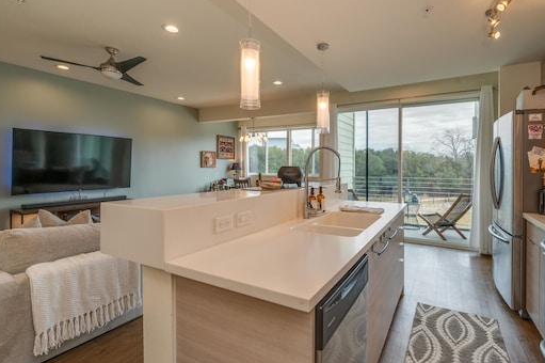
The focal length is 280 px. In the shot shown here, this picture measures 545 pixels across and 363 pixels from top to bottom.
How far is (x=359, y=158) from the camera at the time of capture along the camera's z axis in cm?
505

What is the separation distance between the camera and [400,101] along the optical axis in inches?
173

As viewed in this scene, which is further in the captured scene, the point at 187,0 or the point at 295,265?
the point at 187,0

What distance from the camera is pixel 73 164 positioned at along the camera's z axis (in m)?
4.95

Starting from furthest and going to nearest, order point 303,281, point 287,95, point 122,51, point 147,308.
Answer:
point 287,95 > point 122,51 > point 147,308 > point 303,281

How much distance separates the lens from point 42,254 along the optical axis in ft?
6.46

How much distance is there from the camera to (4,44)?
3.58m

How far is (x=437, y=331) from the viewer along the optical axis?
6.91 ft

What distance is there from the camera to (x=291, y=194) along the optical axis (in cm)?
200

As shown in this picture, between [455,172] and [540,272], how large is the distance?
2634 millimetres

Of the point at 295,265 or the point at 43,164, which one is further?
the point at 43,164

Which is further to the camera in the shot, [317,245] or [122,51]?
[122,51]

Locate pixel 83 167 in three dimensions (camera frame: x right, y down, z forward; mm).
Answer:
(-3176, -257, 5079)

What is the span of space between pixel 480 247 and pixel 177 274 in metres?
4.30

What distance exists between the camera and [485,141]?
12.0 ft

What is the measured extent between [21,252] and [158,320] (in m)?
1.26

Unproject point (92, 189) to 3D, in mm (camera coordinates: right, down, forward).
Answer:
(-3128, 129, 5239)

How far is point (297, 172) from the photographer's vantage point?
2.30 metres

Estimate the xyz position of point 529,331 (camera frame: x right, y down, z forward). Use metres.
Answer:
(2.00, 1.16, 2.03)

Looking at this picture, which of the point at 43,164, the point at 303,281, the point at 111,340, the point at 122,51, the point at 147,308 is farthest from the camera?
the point at 43,164

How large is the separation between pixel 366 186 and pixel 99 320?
4186 mm

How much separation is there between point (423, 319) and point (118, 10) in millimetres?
3787

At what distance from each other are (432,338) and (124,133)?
581 centimetres
